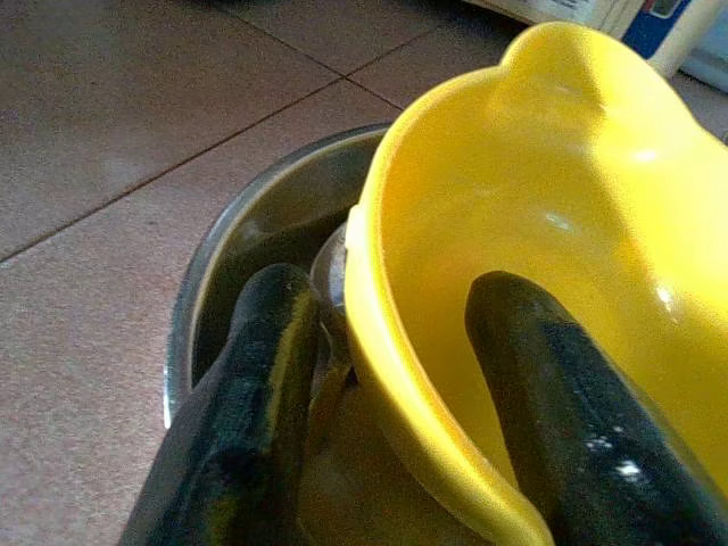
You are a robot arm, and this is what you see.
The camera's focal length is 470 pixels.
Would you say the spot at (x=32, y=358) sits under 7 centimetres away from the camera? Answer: No.
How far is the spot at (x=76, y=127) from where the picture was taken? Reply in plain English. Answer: The spot at (x=76, y=127) sits about 17.6 centimetres away.
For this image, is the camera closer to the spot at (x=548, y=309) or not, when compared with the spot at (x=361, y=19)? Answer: Yes.
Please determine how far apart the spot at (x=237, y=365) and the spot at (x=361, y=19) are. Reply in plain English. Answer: About 25.9 centimetres apart.
